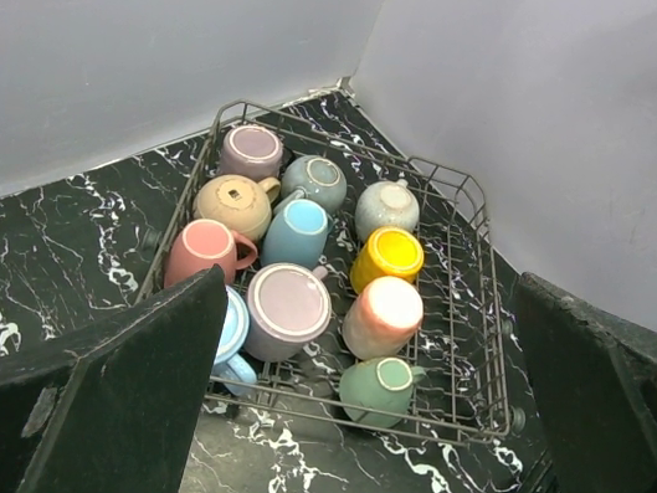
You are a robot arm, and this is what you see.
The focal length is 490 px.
distance, fingertips to the green cup: 44.6 cm
